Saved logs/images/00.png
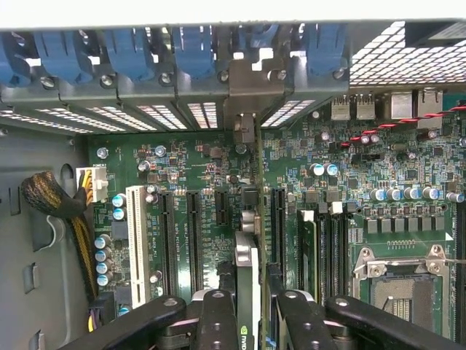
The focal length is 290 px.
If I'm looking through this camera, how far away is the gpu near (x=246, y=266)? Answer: 0.146 m
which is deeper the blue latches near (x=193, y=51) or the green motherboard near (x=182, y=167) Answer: The green motherboard
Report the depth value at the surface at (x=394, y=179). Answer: 0.216 m
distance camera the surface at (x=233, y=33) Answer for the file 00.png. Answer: 0.095 m
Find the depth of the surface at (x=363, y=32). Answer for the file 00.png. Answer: 0.098 m
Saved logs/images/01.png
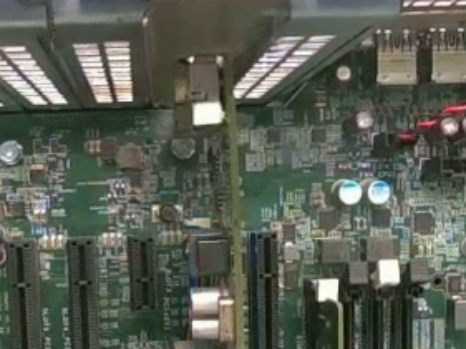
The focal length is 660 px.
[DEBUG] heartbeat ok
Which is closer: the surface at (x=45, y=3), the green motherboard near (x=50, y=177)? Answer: The surface at (x=45, y=3)
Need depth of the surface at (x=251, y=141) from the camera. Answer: 0.229 m
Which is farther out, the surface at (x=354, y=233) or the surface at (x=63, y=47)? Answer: The surface at (x=354, y=233)
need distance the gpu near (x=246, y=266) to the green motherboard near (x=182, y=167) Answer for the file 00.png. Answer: 0.094 m
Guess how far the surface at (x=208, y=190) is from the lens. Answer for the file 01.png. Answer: 0.226 m
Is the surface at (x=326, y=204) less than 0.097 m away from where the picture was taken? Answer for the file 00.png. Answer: No
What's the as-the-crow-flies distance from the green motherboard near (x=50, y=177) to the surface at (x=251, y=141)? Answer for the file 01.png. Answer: 0.070 m
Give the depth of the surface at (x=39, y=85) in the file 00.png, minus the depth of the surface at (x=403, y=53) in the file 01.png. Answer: -0.122 m
